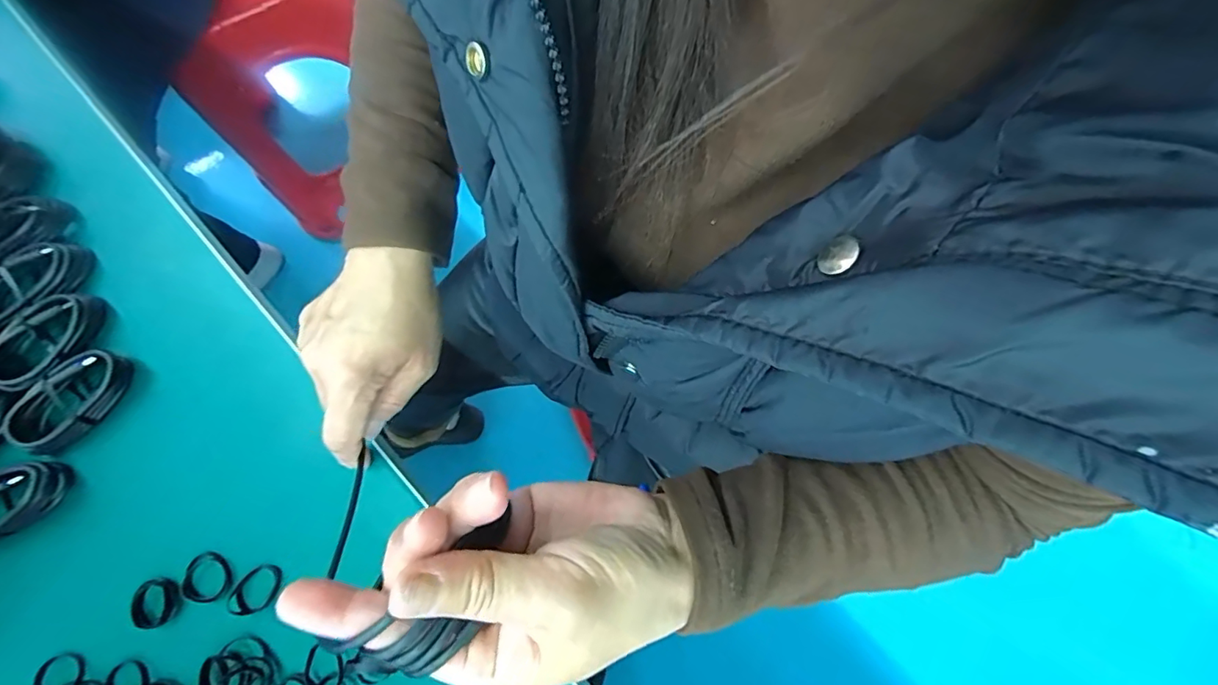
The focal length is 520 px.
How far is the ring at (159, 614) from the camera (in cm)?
31.4
